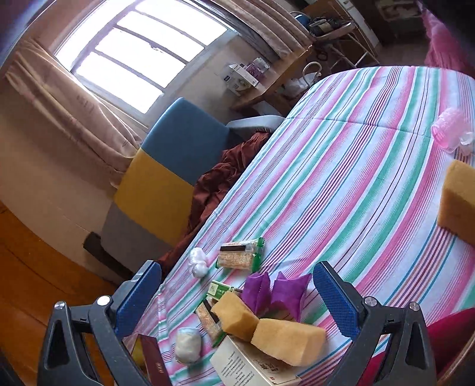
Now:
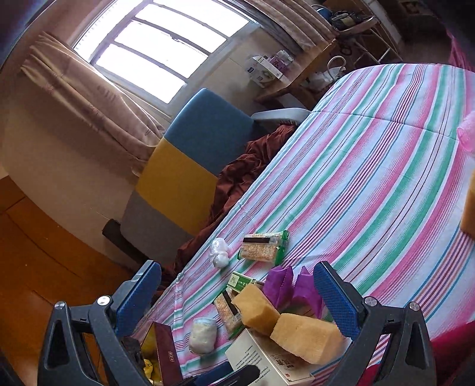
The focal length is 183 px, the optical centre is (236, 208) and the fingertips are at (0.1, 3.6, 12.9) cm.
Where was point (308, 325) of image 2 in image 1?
[288, 329]
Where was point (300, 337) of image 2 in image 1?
[281, 341]
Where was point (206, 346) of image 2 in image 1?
[191, 355]
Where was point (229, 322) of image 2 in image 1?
[212, 330]
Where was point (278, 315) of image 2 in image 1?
[257, 320]
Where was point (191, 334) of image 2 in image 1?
[176, 344]
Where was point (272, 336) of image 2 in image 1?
[253, 341]
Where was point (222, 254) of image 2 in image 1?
[200, 263]
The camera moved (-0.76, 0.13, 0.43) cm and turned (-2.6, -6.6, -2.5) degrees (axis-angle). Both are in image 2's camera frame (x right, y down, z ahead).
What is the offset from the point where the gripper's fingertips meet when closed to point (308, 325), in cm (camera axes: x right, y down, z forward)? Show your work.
Same point in image 1: (288, 329)
Lens distortion: too large to triangulate
Depth by eye ≈ 12.5 cm
Right of the camera ≈ 6.3 cm
Down from the camera ≈ 10.2 cm
Offset = (right, down, depth) − fingertips = (6.3, 10.2, 12.5) − (0.1, 3.6, 12.9) = (6.2, 6.6, -0.4) cm
Between the fingers? no
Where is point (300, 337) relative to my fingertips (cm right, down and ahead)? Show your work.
Same point in image 1: (281, 341)
Lens distortion: too large to triangulate
Depth by eye ≈ 12.3 cm
Right of the camera ≈ 5.6 cm
Down from the camera ≈ 11.3 cm
Offset = (right, down, depth) − fingertips = (5.6, 11.3, 12.3) − (0.1, 3.6, 12.9) = (5.5, 7.7, -0.6) cm
Between the fingers? no
